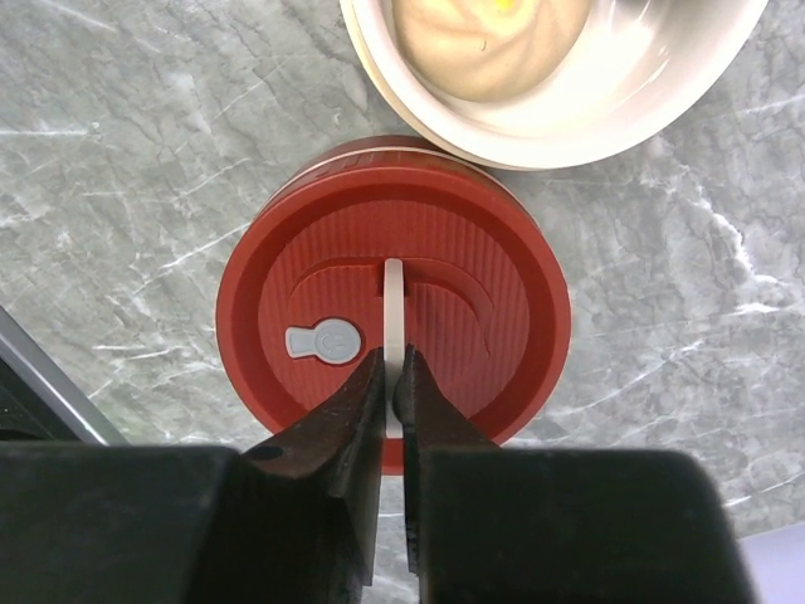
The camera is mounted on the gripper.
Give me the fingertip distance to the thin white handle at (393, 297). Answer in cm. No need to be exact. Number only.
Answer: 2
